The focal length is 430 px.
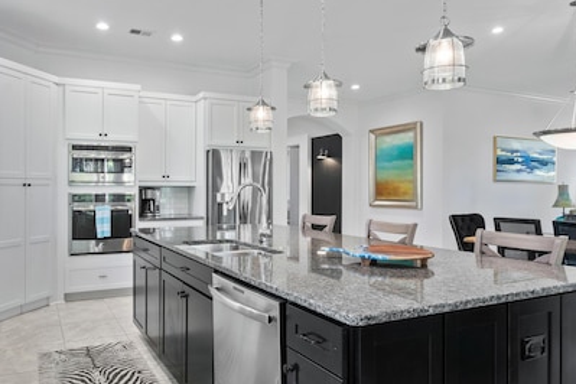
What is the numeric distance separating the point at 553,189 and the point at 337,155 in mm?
3765

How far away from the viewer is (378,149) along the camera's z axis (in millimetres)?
8059

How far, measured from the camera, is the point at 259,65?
234 inches

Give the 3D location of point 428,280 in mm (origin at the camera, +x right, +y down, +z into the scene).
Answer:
(524, 342, 1750)

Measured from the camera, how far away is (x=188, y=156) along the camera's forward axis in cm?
554

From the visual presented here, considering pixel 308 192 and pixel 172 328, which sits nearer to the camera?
pixel 172 328

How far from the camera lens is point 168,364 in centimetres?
282

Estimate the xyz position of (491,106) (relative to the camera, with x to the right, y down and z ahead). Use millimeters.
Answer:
(3281, -1408, 7667)

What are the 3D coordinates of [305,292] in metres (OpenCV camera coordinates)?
(0.05, 0.34, 1.49)

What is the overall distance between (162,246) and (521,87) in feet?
22.4

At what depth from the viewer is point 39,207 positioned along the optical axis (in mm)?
4193

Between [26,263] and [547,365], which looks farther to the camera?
[26,263]

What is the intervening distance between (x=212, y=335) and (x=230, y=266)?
0.40 meters

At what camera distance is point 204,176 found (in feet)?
17.8

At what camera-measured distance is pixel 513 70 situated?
6.47m

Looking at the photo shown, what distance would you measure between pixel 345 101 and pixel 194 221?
4.21m

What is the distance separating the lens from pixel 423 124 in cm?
737

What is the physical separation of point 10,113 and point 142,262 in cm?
207

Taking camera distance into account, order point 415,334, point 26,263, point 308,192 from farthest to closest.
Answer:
point 308,192 → point 26,263 → point 415,334

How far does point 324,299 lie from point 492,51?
5186 millimetres

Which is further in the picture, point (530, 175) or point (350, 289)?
point (530, 175)

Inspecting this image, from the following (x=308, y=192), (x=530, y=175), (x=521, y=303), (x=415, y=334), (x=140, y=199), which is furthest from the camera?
(x=308, y=192)

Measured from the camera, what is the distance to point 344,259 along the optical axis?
87.6 inches
